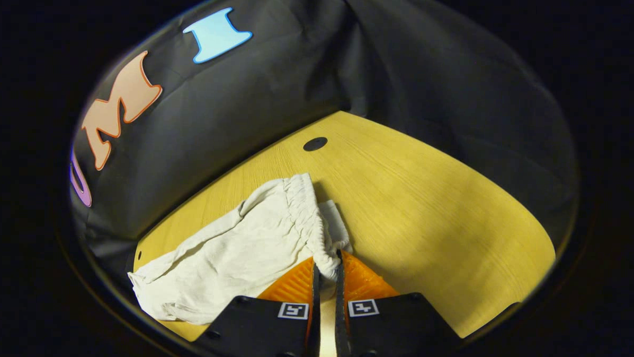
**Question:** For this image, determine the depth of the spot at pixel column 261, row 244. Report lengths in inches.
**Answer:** Relative to the camera, the spot at pixel column 261, row 244 sits at a depth of 7.5 in.

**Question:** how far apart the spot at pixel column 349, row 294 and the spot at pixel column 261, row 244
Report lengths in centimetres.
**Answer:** Between the spot at pixel column 349, row 294 and the spot at pixel column 261, row 244, the distance is 14.6 cm.

